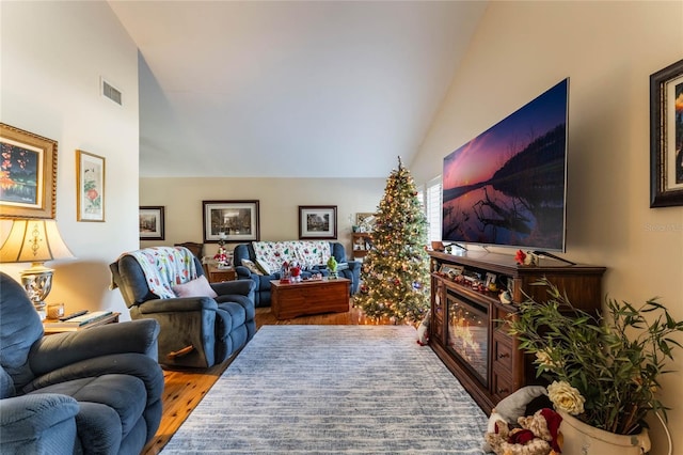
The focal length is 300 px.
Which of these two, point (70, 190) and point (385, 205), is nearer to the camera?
point (70, 190)

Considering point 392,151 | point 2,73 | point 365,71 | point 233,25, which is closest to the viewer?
point 2,73

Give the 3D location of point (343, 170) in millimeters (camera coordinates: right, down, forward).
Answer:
(35, -1254, 6523)

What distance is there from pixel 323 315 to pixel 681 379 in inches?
145

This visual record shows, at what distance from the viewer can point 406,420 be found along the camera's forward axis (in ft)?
6.62

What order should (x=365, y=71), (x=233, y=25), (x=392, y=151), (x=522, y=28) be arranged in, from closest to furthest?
(x=522, y=28) < (x=233, y=25) < (x=365, y=71) < (x=392, y=151)

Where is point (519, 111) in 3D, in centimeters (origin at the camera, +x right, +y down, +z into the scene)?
(128, -83, 214)

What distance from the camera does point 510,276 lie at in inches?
74.4

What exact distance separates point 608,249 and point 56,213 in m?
4.10

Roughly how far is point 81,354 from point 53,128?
200cm

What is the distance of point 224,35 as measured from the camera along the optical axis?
11.1 ft

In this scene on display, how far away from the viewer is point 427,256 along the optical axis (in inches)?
165

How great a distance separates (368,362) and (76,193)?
315cm

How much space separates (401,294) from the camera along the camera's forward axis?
4.00 meters

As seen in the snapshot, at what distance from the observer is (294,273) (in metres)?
4.64

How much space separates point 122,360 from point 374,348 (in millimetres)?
2285

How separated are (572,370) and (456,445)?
0.81 m

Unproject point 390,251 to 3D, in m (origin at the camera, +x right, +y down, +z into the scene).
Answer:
(0.67, 0.33, 4.07)

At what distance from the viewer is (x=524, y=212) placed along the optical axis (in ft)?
6.69

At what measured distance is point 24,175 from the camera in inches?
89.0

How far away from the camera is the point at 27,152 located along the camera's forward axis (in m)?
2.27

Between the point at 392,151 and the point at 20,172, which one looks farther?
the point at 392,151

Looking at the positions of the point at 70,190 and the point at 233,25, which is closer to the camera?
the point at 70,190
